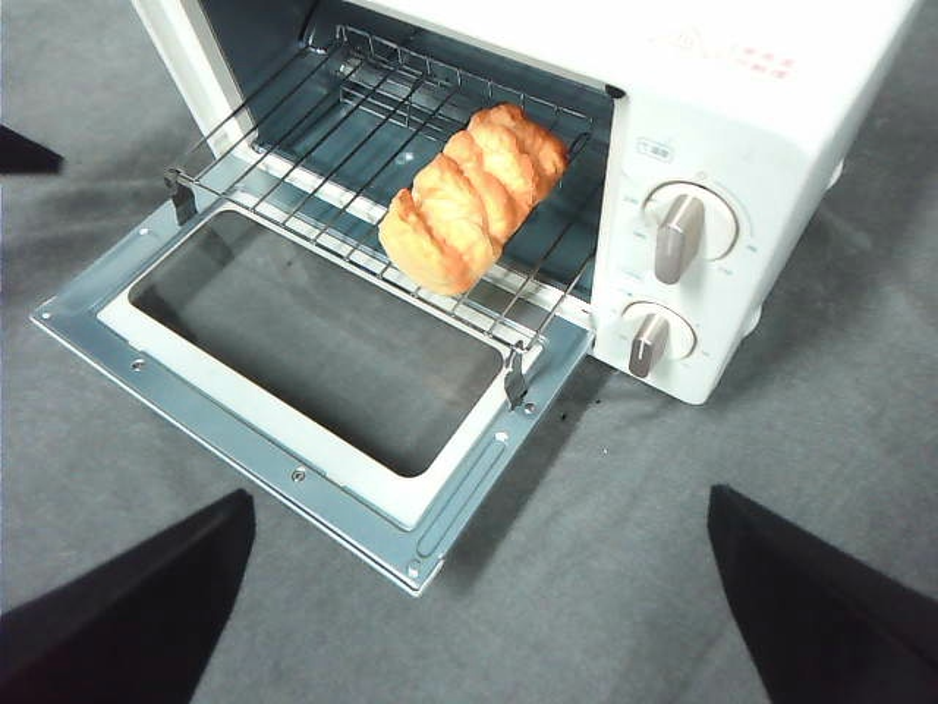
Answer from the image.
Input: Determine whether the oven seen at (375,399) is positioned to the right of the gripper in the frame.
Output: no
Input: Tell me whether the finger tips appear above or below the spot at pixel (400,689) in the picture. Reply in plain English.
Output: The finger tips appear above the spot at pixel (400,689) in the picture.
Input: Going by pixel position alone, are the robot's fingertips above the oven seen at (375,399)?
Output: No.
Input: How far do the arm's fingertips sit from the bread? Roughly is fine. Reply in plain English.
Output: It's 21 cm.
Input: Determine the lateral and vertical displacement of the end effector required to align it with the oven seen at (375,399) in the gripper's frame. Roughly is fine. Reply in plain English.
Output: Shift 6 cm to the left and 10 cm down.
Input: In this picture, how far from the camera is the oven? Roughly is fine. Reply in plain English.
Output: The camera is 40 cm from the oven.
